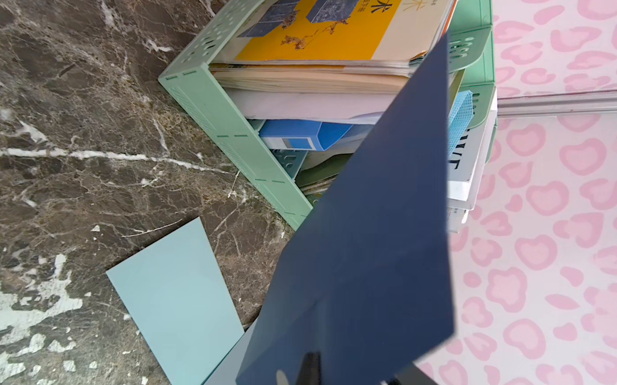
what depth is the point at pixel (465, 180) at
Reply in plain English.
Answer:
The distance between the lens and the point at pixel (465, 180) is 35.5 centimeters.
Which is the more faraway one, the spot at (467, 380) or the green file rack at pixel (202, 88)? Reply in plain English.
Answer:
Measured from the camera, the farther of the spot at (467, 380) and the green file rack at pixel (202, 88) is the spot at (467, 380).
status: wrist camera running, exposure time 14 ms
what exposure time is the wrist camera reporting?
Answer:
14 ms
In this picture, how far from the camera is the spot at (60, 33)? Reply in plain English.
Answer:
From where the picture was taken, the spot at (60, 33) is about 27.4 centimeters away.
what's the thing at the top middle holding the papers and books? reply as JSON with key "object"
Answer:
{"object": "green plastic rack"}
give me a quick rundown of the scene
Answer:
A green plastic rack packed with books and papers sits on a dark brown marbled surface, next to a pink heart-patterned surface. A dark blue flat panel or cover is close to the camera and blocks part of the view. A pale blue flat item lies on the marbled surface at the lower left.
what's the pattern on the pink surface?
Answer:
hearts
